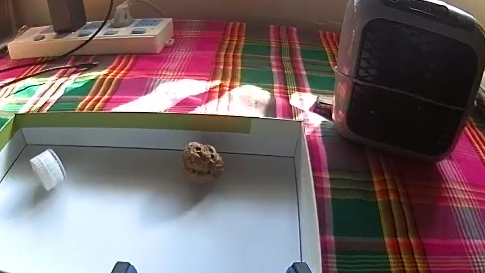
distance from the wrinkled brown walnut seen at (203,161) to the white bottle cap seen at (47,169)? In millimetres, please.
113 mm.

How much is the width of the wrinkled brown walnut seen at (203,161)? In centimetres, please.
2.8 cm.

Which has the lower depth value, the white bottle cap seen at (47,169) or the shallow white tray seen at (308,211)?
The shallow white tray.

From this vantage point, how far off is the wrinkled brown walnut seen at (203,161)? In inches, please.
8.9 in.

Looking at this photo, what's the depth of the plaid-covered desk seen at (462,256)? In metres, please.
0.190 m.

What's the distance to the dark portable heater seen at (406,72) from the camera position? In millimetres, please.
208 mm.

